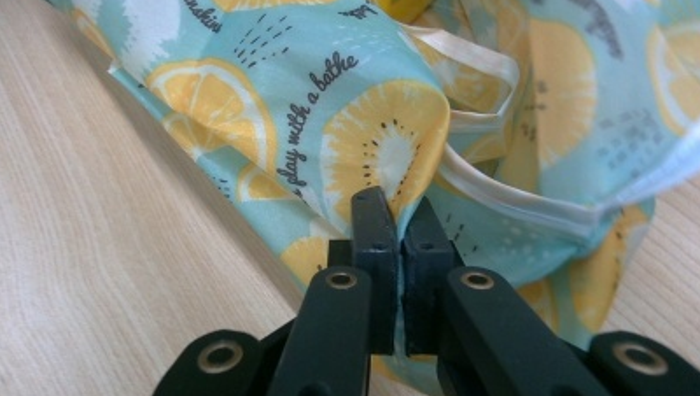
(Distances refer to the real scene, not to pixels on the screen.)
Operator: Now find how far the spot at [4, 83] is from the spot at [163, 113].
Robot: roughly 94 millimetres
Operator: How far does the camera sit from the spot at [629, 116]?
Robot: roughly 107 millimetres
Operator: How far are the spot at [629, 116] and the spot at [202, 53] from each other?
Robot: roughly 142 millimetres
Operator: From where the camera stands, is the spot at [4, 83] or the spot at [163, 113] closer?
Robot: the spot at [163, 113]
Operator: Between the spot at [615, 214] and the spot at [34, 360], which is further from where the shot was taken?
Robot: the spot at [34, 360]
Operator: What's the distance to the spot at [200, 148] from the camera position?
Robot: roughly 135 millimetres
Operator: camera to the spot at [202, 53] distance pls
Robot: roughly 141 millimetres
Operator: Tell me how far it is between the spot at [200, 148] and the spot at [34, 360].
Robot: roughly 88 millimetres
